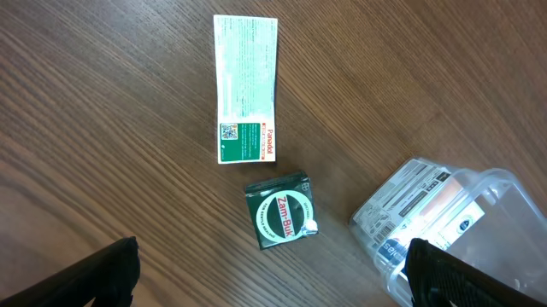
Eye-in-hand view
Vertical direction in the photo, the green-and-white box seen at (x=245, y=34) to the small dark green Zam-Buk box seen at (x=279, y=199): down.
Best lateral move for the gripper to clear the green-and-white box seen at (x=245, y=34): right.
